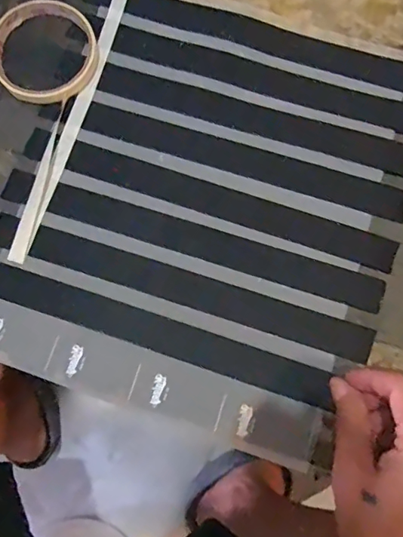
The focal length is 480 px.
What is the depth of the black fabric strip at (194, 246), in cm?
36.1
